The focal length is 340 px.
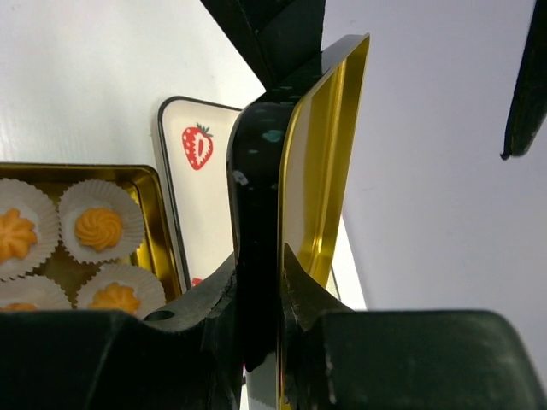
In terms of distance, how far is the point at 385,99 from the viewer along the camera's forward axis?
0.57 metres

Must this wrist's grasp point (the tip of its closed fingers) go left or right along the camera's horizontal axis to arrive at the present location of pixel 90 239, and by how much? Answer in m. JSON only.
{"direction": "left", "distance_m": 0.164}

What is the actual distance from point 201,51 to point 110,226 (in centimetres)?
30.6

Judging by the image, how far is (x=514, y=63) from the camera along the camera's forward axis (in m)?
0.44

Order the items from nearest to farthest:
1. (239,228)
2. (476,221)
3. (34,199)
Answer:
(239,228)
(34,199)
(476,221)

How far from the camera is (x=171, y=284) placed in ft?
1.07

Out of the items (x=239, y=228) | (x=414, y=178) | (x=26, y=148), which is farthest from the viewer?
(x=414, y=178)

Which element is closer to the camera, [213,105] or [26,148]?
[26,148]

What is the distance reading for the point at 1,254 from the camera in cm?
25.8

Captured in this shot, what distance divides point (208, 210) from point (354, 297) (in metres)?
0.31

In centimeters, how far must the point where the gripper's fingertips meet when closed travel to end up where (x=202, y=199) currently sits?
28.6

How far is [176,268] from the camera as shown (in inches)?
12.85

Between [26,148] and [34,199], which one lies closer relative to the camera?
[34,199]

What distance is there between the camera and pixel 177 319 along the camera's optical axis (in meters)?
0.07

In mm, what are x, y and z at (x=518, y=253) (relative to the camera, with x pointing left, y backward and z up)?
(-332, -455, -63)

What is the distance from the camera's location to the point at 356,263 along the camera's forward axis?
0.63m

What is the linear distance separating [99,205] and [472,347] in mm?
351

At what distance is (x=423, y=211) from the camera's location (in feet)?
1.77

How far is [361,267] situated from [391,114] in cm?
27.6

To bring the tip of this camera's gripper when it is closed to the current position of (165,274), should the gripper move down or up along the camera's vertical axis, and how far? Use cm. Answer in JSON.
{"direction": "down", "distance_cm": 4.6}

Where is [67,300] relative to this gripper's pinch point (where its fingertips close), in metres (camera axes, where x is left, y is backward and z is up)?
(0.163, -0.122, -0.056)

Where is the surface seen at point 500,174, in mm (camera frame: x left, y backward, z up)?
(-313, -464, 45)

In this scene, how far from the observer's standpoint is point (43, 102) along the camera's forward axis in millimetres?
324

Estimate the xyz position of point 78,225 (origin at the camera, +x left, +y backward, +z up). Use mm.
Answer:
(179, -305, -17)

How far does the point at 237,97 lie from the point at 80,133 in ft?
0.81

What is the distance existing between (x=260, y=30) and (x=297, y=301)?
104mm

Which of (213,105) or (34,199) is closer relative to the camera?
(34,199)
